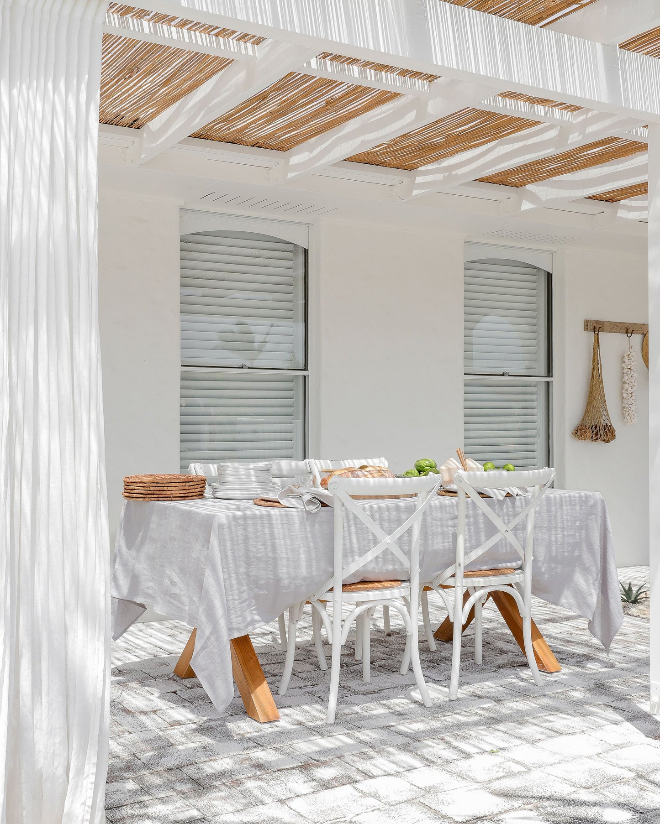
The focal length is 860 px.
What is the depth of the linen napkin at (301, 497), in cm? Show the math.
Endpoints: (277, 497), (333, 501)
Real span ~ 22.0 cm
Span in the image = sqrt((333 - 277)**2 + (501 - 497)**2) = 56 px
Distance from the camera = focal length * real span / span in the image = 860 * 22.0 / 56 = 337.9 cm
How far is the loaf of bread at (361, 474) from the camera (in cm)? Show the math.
Endpoints: (320, 483), (391, 471)
Real span ~ 31.5 cm
Span in the image = sqrt((391 - 320)**2 + (483 - 471)**2) = 72 px
Distance from the camera = focal length * real span / span in the image = 860 * 31.5 / 72 = 376.2 cm
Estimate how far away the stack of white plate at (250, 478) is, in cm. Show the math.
Endpoints: (211, 487), (280, 487)
Real span ~ 29.7 cm
Span in the image = 280 - 211 = 69 px
Distance from the camera = focal length * real span / span in the image = 860 * 29.7 / 69 = 370.2 cm
